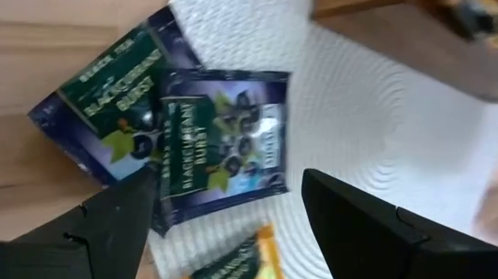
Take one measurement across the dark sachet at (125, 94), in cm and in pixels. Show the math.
Physical size ≈ 4.0 cm
Opposite edges: (96, 58), (162, 140)
Size in pixels = √((162 − 96)² + (140 − 58)²) = 105 px
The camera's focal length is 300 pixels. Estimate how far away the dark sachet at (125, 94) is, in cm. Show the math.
Depth = focal length × physical size / size in pixels = 300 × 4.0 / 105 = 11.4 cm
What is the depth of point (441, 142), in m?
0.271
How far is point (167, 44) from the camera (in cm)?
12.2
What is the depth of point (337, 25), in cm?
16.5
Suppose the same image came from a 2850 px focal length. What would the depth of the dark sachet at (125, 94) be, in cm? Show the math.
Depth = focal length × physical size / size in pixels = 2850 × 4.0 / 105 = 108.6 cm
